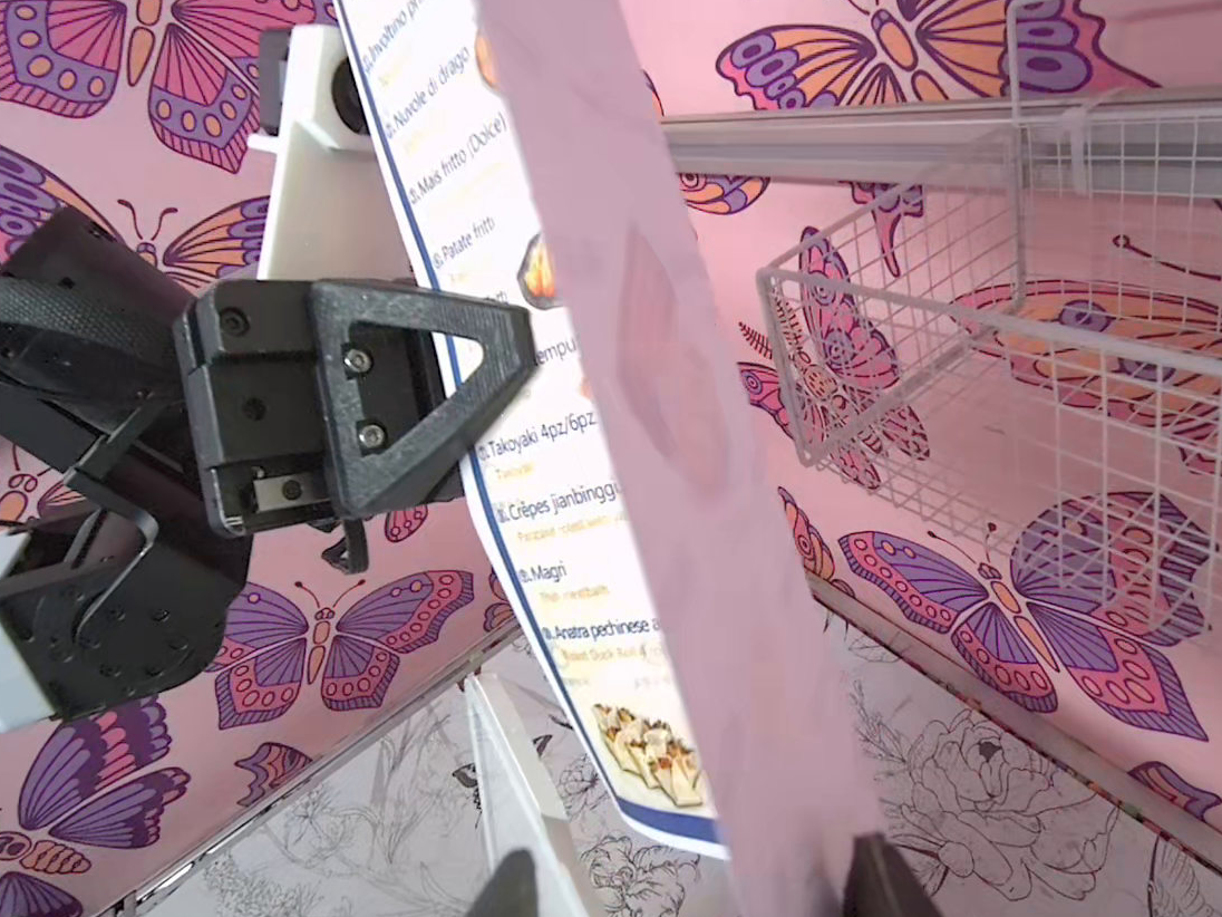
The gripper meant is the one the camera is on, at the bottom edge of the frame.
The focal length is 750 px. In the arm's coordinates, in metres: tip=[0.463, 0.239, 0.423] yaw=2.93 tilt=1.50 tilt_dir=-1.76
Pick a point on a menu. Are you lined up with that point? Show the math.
Menu: at (540, 478)
Spot straight below the gripper: below the picture
Gap right in the picture ≈ -0.047 m
Gap up in the picture ≈ 0.121 m
Picture right, in the arm's axes = (cos(yaw), sin(yaw)) = (cos(2.93), sin(2.93)) = (-0.978, 0.210)
Picture up, in the arm's axes = (-sin(yaw), cos(yaw)) = (-0.210, -0.978)
Move = gap right · picture right + gap up · picture up = -0.047 · (-0.978, 0.210) + 0.121 · (-0.210, -0.978) = (0.021, -0.128) m
Goal = tip + move = (0.463, 0.239) + (0.021, -0.128) = (0.484, 0.111) m
Length of the move = √(0.021² + (-0.128)²) = 0.130 m
Lined up (within 0.02 m)? 0.130 ≥ 0.02, so no
